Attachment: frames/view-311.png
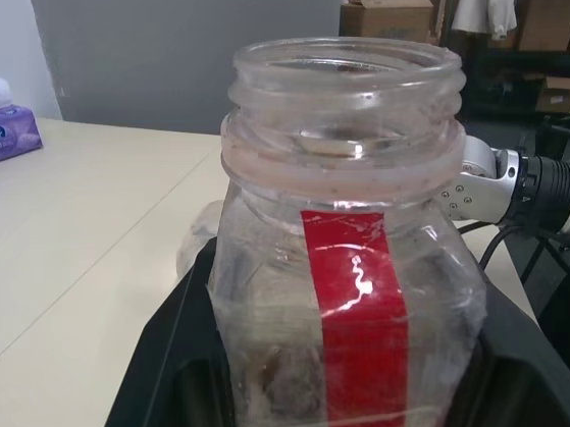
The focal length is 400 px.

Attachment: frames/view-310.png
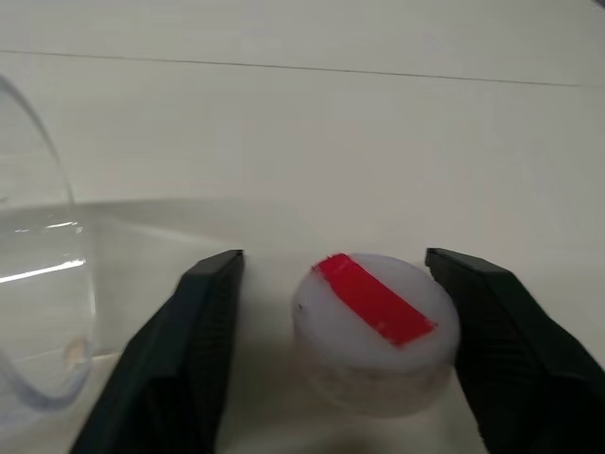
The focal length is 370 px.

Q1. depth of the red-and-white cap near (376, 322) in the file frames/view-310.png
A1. Around 0.074 m.

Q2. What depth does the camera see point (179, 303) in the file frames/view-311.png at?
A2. That's 0.069 m.

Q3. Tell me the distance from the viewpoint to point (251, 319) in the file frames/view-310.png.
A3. Roughly 0.094 m.

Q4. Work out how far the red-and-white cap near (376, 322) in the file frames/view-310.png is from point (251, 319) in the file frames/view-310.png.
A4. That's roughly 0.034 m.

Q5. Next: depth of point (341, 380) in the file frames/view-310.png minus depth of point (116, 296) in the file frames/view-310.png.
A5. Depth difference is -0.024 m.

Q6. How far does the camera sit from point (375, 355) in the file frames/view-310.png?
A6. Close to 0.070 m.

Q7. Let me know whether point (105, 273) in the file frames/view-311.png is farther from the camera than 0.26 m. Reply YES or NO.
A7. YES

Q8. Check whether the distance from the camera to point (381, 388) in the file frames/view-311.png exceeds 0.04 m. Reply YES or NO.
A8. YES

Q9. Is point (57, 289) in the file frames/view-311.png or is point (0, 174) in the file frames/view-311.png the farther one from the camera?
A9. Point (0, 174) in the file frames/view-311.png is more distant.

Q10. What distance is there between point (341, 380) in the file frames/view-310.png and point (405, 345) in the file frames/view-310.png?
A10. 0.014 m or so.

